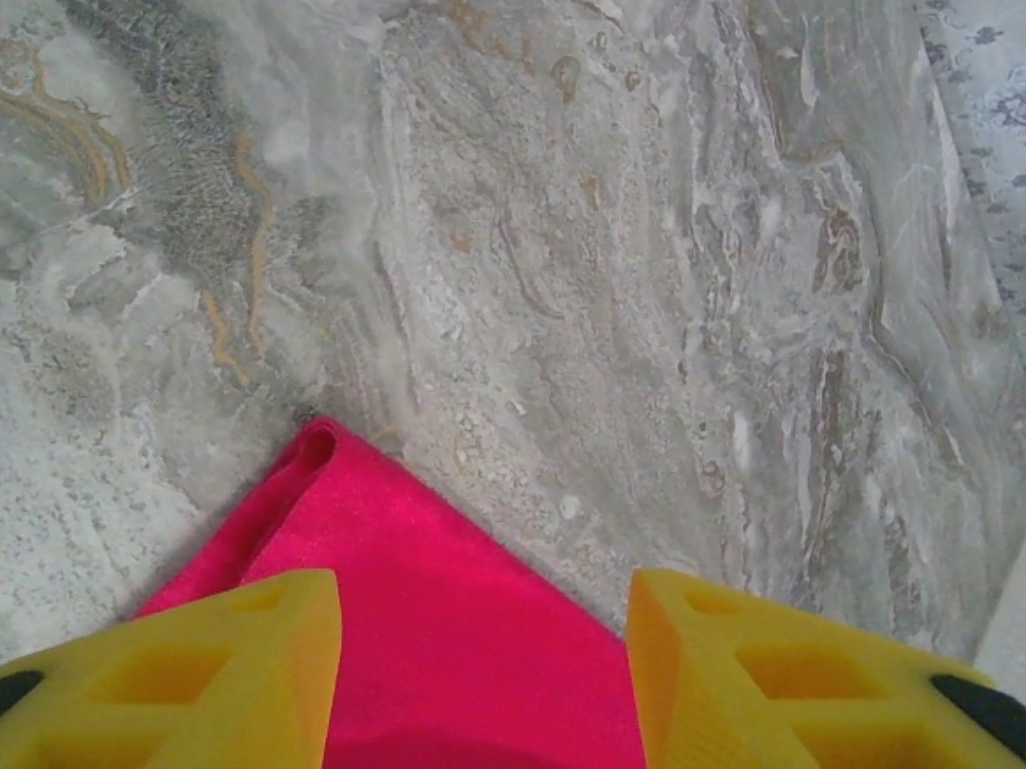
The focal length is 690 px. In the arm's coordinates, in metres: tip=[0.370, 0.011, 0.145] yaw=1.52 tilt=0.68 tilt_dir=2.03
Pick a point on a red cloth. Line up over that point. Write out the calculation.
Red cloth: pixel (474, 667)
Spot straight below the gripper: (222, 422)
Error right in the picture ≈ 0.082 m
Error up in the picture ≈ -0.102 m
Picture right, in the arm's axes = (cos(yaw), sin(yaw)) = (cos(1.52), sin(1.52)) = (0.051, 0.999)
Picture up, in the arm's axes = (-sin(yaw), cos(yaw)) = (-0.999, 0.051)
Move = error right * picture right + error up * picture up = 0.082 * (0.051, 0.999) + (-0.102) * (-0.999, 0.051) = (0.106, 0.077) m
Target = tip + move = (0.370, 0.011) + (0.106, 0.077) = (0.476, 0.088) m
Length of the move = sqrt(0.106^2 + 0.077^2) = 0.131 m
Lined up to begin with (within 0.02 m)? 0.131 >= 0.02, so no
